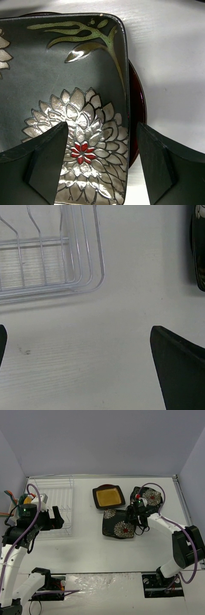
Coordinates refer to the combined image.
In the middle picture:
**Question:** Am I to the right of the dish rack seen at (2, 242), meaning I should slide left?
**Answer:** yes

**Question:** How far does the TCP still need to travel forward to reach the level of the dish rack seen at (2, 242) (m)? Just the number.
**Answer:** 0.21

